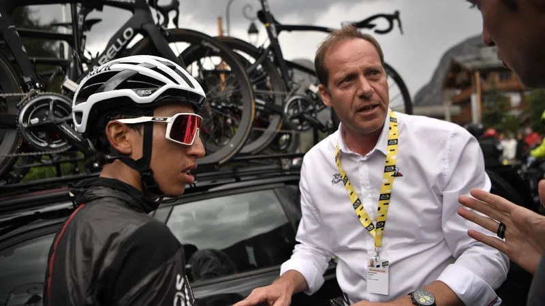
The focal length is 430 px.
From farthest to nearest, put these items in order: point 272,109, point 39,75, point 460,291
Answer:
point 272,109 > point 39,75 > point 460,291

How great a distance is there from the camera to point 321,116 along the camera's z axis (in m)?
5.35

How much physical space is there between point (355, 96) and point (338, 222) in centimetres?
63

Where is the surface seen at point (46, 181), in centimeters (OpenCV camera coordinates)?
(-136, 17, 259)

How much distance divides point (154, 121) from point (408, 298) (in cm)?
118

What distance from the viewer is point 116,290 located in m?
1.00

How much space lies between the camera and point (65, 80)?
3.38 m

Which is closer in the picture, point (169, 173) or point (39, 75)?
point (169, 173)

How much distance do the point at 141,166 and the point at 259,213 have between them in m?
1.66

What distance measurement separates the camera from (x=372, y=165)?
206 cm

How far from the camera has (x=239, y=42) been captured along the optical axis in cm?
481

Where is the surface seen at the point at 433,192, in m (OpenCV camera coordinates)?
(0.72, 0.18, 1.94)

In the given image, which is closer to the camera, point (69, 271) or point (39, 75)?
point (69, 271)

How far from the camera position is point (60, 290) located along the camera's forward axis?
3.37ft

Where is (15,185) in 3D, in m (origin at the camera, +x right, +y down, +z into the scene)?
(-1.52, 0.19, 2.54)

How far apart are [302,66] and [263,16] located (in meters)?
0.82

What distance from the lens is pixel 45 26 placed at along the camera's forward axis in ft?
32.4

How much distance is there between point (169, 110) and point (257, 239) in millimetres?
1574

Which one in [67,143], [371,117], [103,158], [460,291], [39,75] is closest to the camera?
[103,158]

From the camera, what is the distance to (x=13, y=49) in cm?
318

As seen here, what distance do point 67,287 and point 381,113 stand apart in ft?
5.18

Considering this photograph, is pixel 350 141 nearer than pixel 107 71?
No

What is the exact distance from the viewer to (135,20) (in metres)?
3.61
